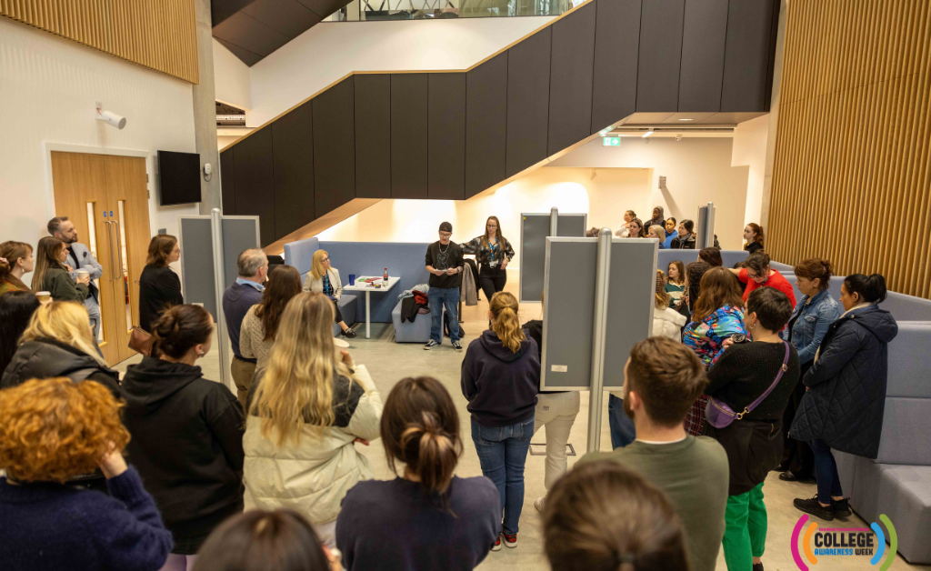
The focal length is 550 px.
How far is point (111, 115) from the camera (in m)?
6.020
